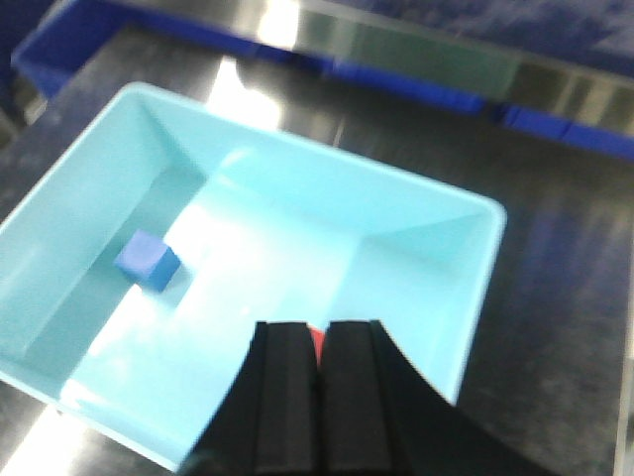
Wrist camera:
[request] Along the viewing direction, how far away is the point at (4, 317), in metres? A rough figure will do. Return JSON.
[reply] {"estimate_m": 0.37}
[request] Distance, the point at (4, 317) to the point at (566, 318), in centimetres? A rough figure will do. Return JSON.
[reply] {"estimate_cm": 45}
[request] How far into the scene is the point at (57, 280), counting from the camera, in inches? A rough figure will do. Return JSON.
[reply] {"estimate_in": 16}
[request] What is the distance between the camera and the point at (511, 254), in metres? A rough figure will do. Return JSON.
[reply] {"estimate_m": 0.46}
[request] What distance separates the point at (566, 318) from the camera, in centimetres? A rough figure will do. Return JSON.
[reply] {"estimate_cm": 42}
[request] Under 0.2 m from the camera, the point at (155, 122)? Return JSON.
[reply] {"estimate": false}
